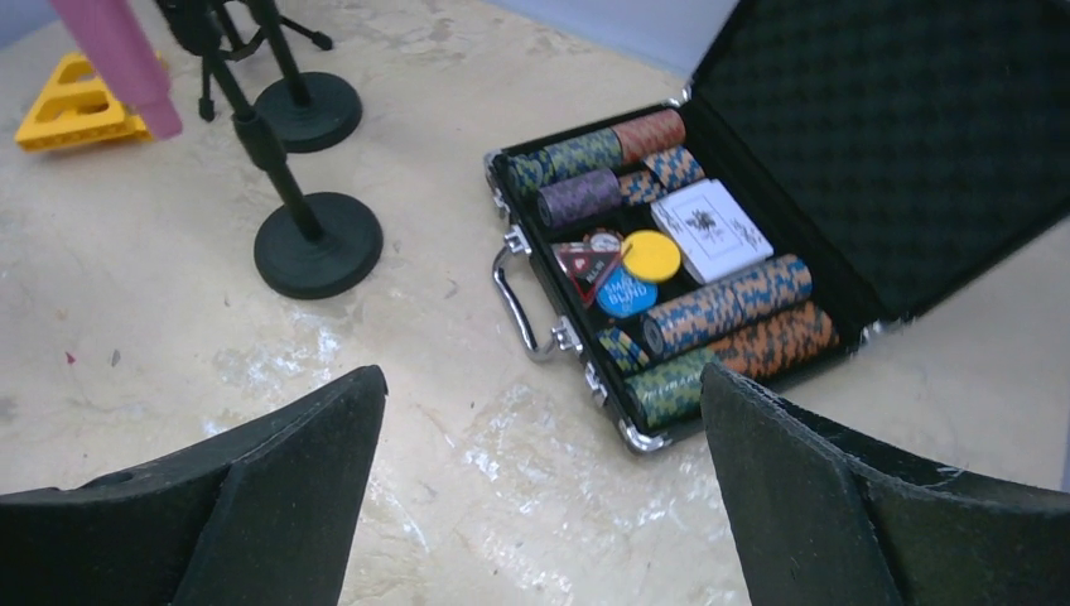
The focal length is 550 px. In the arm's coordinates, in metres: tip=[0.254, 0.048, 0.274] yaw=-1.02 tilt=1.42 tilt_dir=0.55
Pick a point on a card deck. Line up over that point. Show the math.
Card deck: pixel (707, 227)
Spot straight below the gripper: (537, 574)
Gap right in the picture ≈ 0.145 m
Gap up in the picture ≈ 0.265 m
Picture right, in the arm's axes = (cos(yaw), sin(yaw)) = (cos(-1.02), sin(-1.02)) = (0.523, -0.852)
Picture up, in the arm's axes = (-sin(yaw), cos(yaw)) = (0.852, 0.523)
Move = gap right × picture right + gap up × picture up = 0.145 × (0.523, -0.852) + 0.265 × (0.852, 0.523) = (0.302, 0.015) m
Goal = tip + move = (0.254, 0.048) + (0.302, 0.015) = (0.556, 0.063) m
Length of the move = √(0.302² + 0.015²) = 0.302 m
Lined up before moving (within 0.02 m)? 0.302 ≥ 0.02, so no
